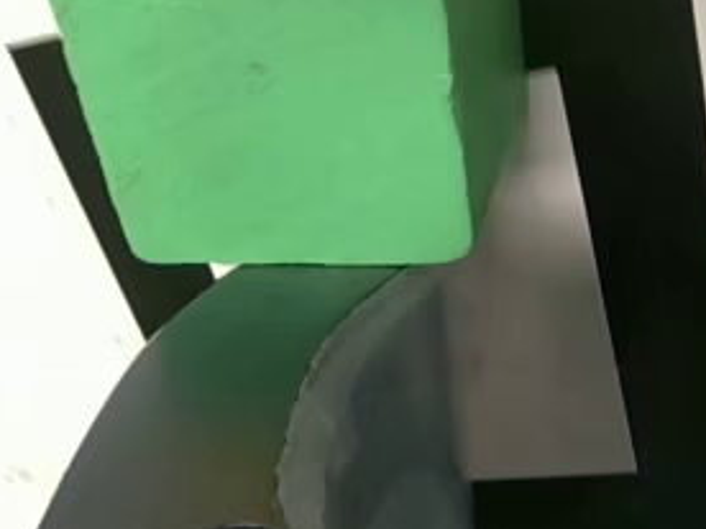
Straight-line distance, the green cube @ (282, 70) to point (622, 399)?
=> Looks like 86 millimeters.
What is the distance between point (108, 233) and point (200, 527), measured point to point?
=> approx 97 millimeters
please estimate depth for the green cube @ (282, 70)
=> Estimated at 98 millimeters.
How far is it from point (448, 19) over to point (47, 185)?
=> 93 millimeters or so.
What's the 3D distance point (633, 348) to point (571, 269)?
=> It's about 17 millimeters.
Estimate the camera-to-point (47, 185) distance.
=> Roughly 166 millimeters from the viewpoint.
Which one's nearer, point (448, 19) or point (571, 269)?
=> Should be point (448, 19).
